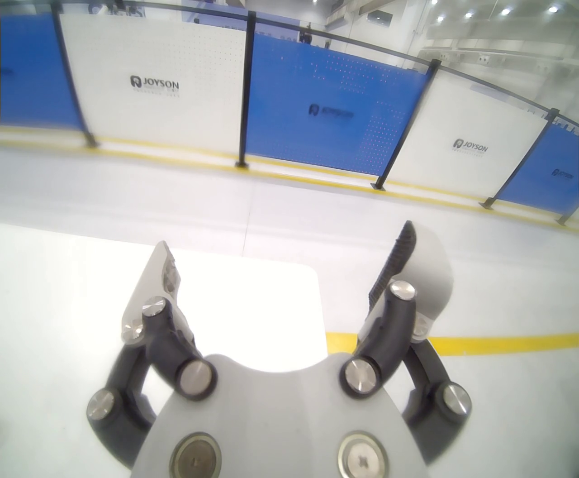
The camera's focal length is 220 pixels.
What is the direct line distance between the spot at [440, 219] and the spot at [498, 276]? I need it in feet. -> ~2.2 ft
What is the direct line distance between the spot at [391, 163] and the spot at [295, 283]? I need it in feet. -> ~7.1 ft
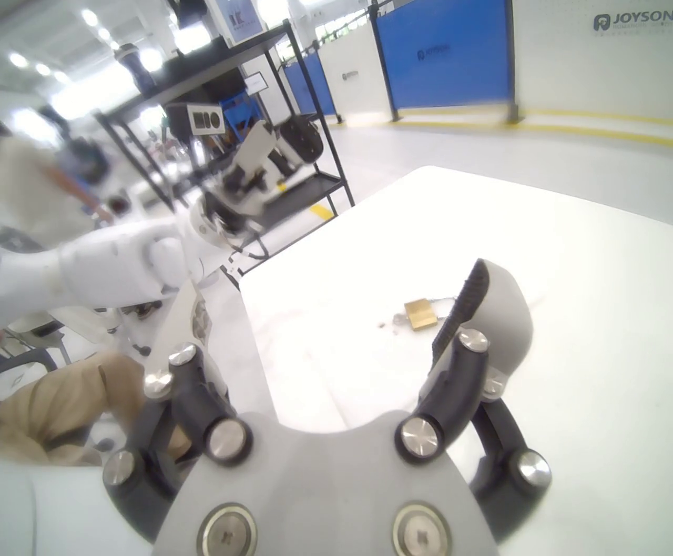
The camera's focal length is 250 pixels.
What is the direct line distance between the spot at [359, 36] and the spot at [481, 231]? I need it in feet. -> ~11.3 ft
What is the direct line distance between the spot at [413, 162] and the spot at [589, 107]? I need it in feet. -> ~4.0 ft
